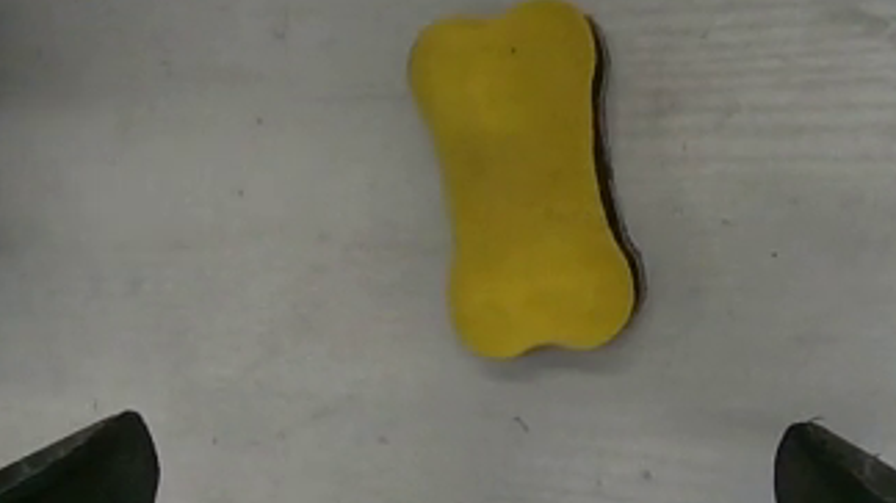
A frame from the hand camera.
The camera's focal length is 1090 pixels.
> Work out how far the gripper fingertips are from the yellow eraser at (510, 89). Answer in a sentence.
That's about 3.9 in.
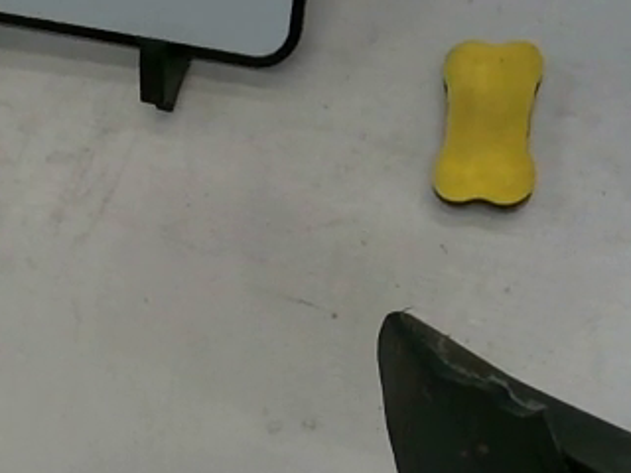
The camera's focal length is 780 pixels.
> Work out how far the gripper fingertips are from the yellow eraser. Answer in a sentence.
That's about 8.4 in.
